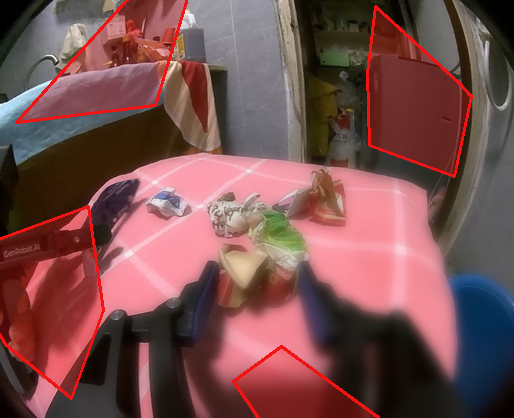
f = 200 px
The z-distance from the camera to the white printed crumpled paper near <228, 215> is 6.8 inches.
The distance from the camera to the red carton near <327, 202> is 6.6 inches.
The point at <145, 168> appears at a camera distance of 12.1 inches.
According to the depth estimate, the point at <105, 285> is 4.8 inches from the camera.
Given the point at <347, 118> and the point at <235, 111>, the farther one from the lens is the point at <347, 118>.
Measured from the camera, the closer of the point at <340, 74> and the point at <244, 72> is the point at <244, 72>.
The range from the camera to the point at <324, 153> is 58.1 inches.
